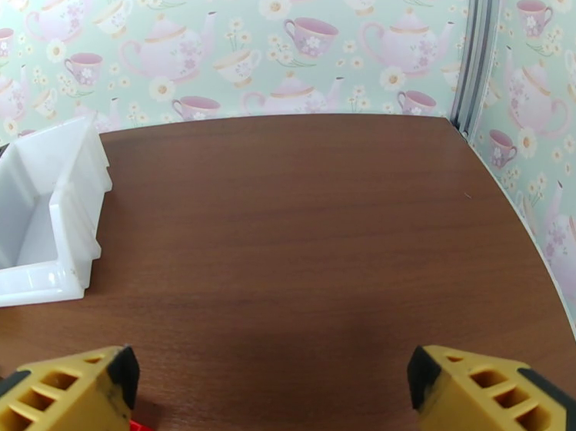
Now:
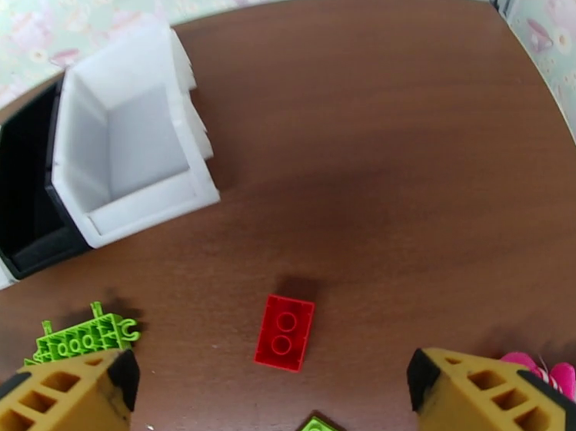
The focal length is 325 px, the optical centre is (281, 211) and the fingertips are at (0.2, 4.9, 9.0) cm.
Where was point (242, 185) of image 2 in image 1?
[116, 293]
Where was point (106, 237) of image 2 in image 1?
out of view
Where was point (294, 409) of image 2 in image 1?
out of view
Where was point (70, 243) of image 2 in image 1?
out of view
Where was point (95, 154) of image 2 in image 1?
[11, 228]
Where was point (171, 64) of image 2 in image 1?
[76, 152]
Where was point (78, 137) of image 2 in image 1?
out of view
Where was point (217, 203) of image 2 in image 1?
[78, 301]
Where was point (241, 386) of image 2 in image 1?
out of view
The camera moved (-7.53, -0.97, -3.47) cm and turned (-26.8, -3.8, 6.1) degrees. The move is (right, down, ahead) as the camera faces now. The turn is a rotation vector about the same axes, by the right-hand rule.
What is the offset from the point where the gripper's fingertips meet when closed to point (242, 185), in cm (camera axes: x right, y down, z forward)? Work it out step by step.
In image 1: (116, 293)
Lens distortion: too large to triangulate
Depth by eye ≈ 26.2 cm
Right of the camera = (x - centre x) · depth / focal length = (242 - 281) · 26.2 / 325 = -3.1 cm
Down from the camera = (y - centre y) · depth / focal length = (185 - 211) · 26.2 / 325 = -2.1 cm
From the fingertips = (right, down, depth) - fingertips = (-3.1, -2.1, 26.2) - (0.2, 4.9, 9.0) = (-3.3, -7.0, 17.2) cm
Between the fingers? no
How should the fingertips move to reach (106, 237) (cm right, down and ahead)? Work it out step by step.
In image 1: out of view, so can't triangulate
Depth by eye ≈ 22.9 cm
Right of the camera ≈ -13.9 cm
Down from the camera ≈ 2.0 cm
From the fingertips = (right, down, depth) - fingertips = (-13.9, 2.0, 22.9) - (0.2, 4.9, 9.0) = (-14.1, -2.9, 13.9) cm
Between the fingers? no
